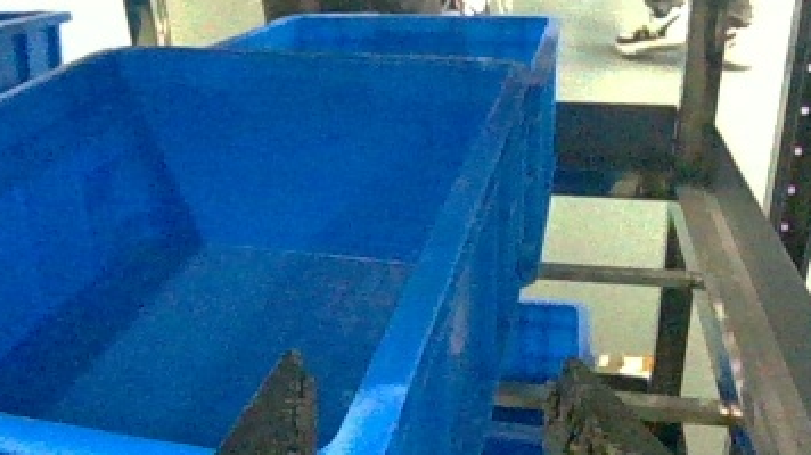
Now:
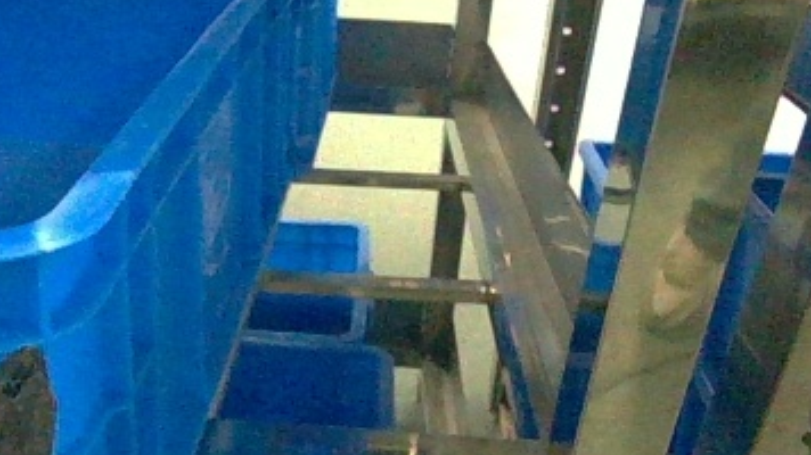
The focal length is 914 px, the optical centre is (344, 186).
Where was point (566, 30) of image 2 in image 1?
[803, 110]
